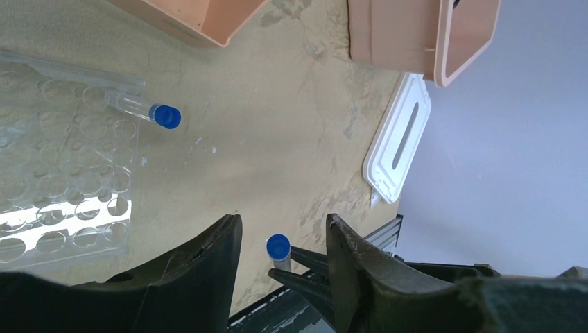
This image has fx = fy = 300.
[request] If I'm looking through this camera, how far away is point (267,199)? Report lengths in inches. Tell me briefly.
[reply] Point (267,199) has a depth from the camera of 15.5 in.
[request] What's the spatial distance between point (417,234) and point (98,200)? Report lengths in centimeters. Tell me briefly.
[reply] A string stretched from point (417,234) to point (98,200) would measure 79.5 cm.
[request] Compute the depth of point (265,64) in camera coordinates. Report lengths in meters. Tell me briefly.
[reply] The distance from the camera to point (265,64) is 0.331 m.
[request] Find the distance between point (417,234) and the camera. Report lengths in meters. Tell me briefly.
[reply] From the lens, point (417,234) is about 0.837 m away.
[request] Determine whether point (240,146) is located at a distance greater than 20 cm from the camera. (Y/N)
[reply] Y
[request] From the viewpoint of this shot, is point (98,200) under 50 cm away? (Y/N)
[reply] Y
